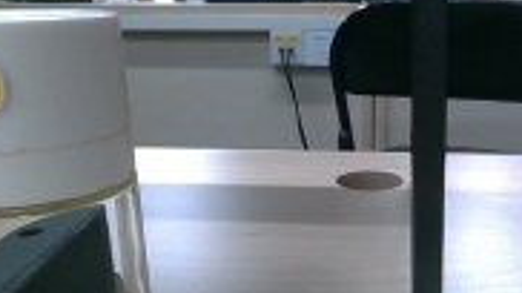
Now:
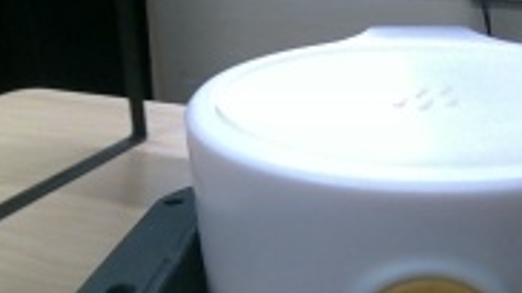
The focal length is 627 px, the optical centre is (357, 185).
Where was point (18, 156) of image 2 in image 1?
out of view
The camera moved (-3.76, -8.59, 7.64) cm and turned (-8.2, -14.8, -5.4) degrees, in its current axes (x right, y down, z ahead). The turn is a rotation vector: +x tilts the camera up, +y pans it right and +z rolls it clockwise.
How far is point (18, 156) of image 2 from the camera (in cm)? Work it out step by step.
Match in image 1: out of view, so can't triangulate
Depth ≈ 48.2 cm
